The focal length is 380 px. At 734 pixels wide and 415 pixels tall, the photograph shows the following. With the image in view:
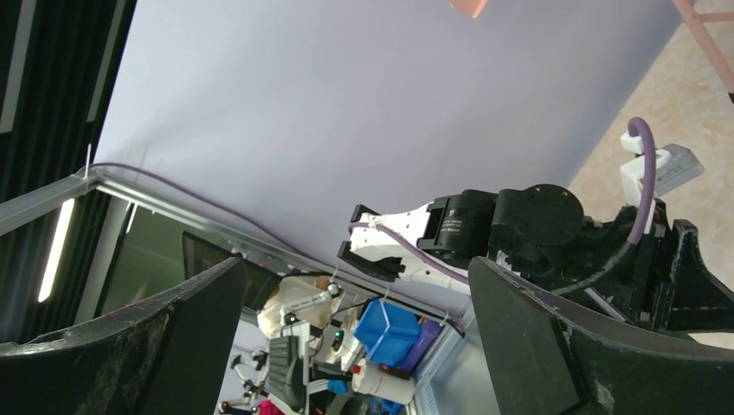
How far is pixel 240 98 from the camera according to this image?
2.456ft

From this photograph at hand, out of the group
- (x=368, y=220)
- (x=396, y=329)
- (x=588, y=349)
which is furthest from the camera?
(x=396, y=329)

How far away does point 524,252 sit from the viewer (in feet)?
1.051

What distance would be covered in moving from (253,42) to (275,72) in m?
0.066

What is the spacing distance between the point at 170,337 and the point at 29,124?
293.2 cm

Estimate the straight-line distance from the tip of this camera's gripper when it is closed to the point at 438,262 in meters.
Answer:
0.273

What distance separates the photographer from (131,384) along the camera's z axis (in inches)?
2.92

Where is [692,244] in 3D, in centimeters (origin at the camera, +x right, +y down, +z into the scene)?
(26.6, 2.8, 30.3)

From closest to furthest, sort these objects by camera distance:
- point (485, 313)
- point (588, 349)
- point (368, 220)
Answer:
point (588, 349)
point (485, 313)
point (368, 220)

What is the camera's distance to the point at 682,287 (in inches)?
12.44

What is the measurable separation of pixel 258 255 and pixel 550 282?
66.3 cm

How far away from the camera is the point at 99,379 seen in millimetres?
65

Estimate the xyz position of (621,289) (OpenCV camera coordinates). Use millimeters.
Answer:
(228, 71, 333)

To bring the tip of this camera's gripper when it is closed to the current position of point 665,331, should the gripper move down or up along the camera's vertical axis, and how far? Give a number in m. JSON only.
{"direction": "down", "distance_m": 0.085}

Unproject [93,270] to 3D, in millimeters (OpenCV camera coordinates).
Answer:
(-2856, 628, 3866)

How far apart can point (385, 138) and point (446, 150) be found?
0.450ft

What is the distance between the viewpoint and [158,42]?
70.0 cm

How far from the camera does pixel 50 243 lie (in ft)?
9.649

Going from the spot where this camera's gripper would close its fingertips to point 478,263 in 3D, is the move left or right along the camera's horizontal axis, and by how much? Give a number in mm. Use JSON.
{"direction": "right", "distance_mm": 45}

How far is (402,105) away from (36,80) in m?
2.478

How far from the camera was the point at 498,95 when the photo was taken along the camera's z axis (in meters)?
0.785

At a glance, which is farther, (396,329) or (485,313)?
(396,329)

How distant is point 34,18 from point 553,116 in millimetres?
2668

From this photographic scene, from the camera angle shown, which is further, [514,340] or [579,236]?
[579,236]

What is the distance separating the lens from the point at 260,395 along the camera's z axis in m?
2.861

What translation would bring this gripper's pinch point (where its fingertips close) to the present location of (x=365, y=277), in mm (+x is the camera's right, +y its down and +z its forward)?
(0, 142, 762)

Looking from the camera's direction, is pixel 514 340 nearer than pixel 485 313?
Yes
